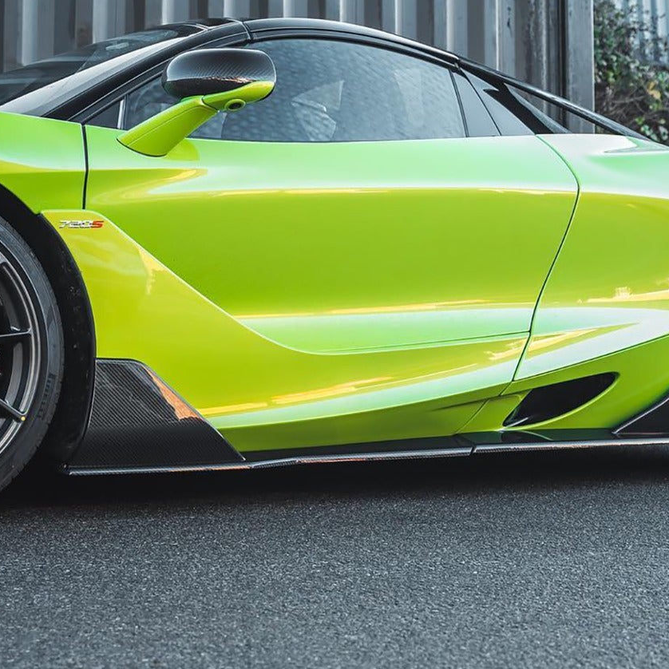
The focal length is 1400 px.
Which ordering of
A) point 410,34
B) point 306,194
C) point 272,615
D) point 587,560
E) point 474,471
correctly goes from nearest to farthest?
point 272,615 → point 587,560 → point 306,194 → point 474,471 → point 410,34

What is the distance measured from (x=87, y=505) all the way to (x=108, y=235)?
72cm

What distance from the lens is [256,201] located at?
3.43 metres

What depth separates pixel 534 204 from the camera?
3.83 metres

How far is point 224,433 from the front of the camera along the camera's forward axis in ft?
11.0

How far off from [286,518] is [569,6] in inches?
127

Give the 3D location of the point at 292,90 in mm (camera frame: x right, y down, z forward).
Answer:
(-112, -651, 3723)

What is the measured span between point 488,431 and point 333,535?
2.42 feet

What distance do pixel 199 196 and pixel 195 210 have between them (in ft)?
0.12

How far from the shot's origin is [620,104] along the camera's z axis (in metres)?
12.7

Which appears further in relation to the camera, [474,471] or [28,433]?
[474,471]

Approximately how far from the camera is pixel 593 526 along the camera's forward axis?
331 cm

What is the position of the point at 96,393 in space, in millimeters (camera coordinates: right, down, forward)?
(-541, 133, 3219)

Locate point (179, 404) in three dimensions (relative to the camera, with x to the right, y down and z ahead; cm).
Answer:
(-36, 16, 329)

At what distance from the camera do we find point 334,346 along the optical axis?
3476 millimetres

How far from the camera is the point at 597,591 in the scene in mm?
2603

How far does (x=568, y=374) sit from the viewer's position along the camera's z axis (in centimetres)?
380

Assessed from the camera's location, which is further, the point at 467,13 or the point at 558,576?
the point at 467,13

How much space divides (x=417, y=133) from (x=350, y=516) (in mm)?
1081

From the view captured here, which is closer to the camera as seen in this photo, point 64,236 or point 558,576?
point 558,576

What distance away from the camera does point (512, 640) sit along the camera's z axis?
2.22m

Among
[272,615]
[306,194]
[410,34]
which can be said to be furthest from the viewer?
[410,34]

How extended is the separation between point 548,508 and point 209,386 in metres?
0.93
